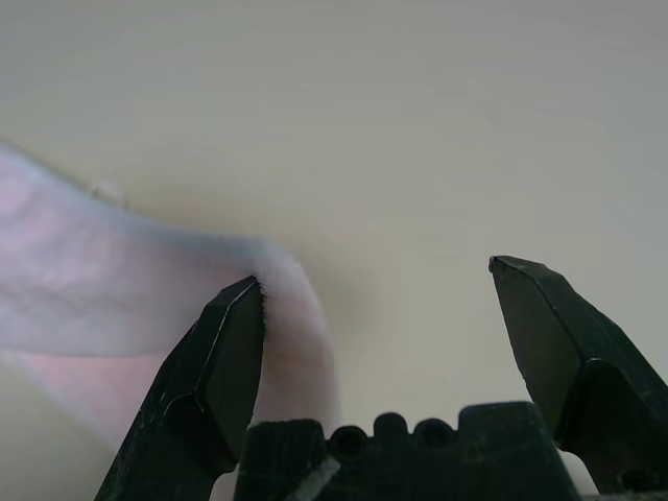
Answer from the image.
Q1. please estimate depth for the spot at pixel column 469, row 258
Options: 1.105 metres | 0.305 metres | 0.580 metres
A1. 0.305 metres

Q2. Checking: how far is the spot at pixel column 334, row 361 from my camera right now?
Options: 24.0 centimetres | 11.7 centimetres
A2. 24.0 centimetres

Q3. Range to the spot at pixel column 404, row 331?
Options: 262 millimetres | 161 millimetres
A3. 262 millimetres

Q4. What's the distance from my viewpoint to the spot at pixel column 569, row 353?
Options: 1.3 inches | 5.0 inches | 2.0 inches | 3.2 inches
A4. 3.2 inches

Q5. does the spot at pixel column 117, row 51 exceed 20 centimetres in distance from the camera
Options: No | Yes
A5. Yes

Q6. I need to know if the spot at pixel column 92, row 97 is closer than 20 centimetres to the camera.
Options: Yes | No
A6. No

